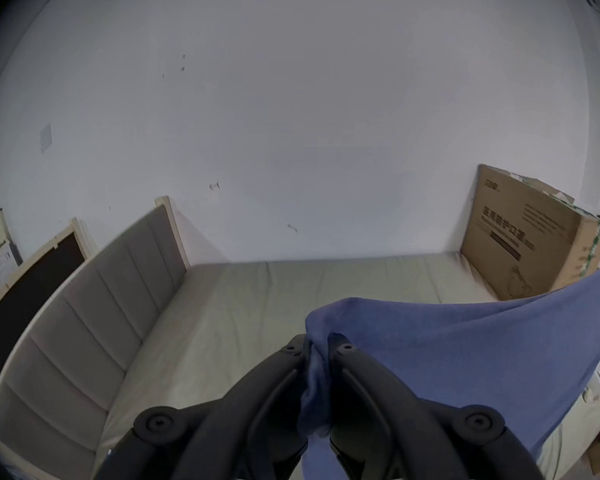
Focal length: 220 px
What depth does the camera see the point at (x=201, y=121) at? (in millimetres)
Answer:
770 mm
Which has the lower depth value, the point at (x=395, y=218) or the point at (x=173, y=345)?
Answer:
the point at (x=173, y=345)
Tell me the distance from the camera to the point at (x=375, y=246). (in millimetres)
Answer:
1005 mm
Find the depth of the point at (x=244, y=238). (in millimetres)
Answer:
1010 mm
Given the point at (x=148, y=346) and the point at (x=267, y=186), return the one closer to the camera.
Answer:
the point at (x=148, y=346)
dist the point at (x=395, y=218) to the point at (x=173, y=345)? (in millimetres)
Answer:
1044 mm
